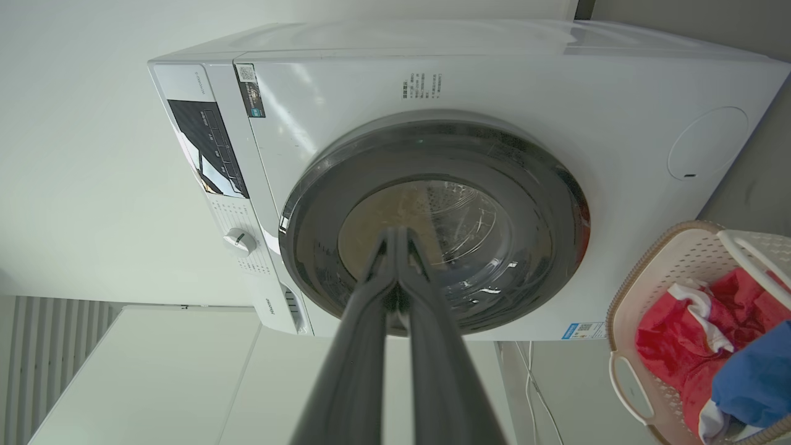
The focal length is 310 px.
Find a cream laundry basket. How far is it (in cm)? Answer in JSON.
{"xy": [699, 251], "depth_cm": 42.4}
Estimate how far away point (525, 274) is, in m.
0.51
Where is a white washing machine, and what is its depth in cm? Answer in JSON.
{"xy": [600, 150], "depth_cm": 41.5}
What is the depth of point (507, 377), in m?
1.31
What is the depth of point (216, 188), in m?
0.49
